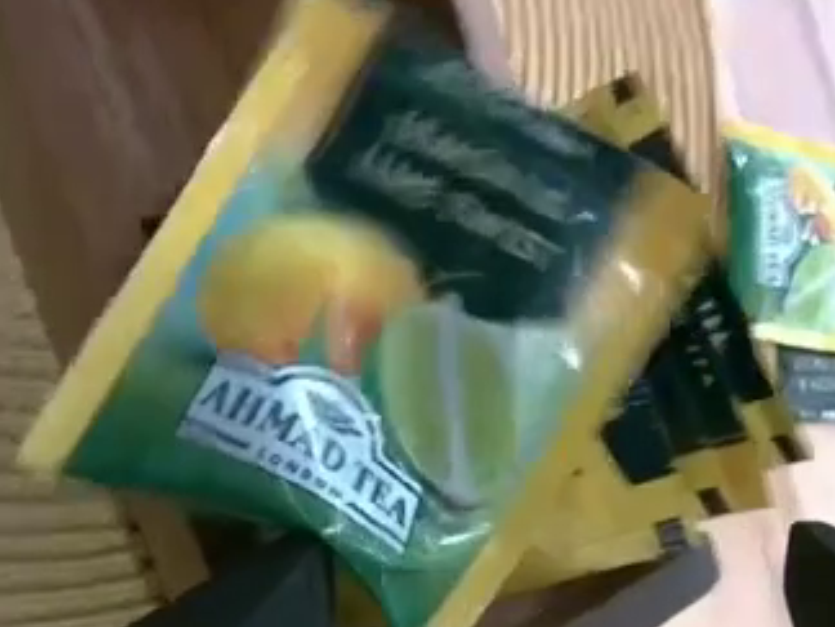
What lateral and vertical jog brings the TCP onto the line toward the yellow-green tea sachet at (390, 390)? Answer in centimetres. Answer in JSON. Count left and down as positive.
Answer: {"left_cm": 2.4, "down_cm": -2.4}
